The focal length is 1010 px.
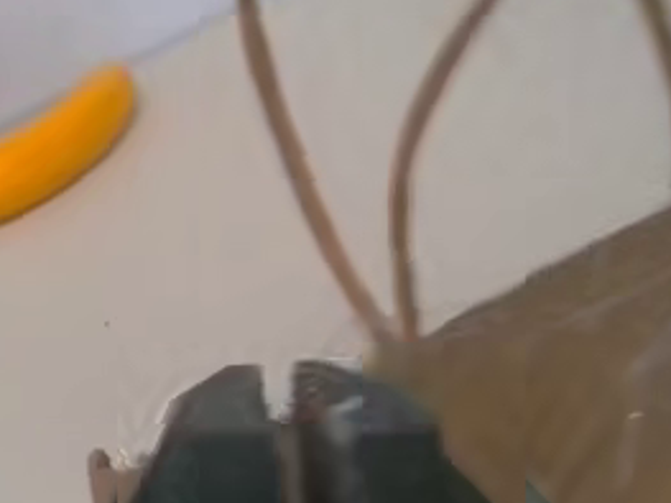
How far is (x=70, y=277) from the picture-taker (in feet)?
1.506

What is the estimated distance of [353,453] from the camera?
0.247 ft

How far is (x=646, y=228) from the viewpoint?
0.619 feet

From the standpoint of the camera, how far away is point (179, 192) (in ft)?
1.663

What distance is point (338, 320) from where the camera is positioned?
38.9 cm

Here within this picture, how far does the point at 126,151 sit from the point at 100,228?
3.21 inches

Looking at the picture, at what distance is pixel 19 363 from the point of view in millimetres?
408

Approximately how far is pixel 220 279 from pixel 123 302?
0.043 m

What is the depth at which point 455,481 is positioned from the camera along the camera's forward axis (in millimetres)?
76

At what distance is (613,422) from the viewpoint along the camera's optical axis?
172mm

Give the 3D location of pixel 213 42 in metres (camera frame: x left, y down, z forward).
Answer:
(0.081, -0.136, 0.667)

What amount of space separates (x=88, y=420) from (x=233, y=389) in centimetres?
29.7

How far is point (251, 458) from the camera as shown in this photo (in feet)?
0.246

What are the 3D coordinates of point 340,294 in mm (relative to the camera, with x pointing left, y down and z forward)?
(-1, 18, 403)

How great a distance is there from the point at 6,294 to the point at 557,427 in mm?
348

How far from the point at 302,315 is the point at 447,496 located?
1.064 ft

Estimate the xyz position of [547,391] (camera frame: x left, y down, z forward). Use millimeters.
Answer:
(-32, 22, 162)
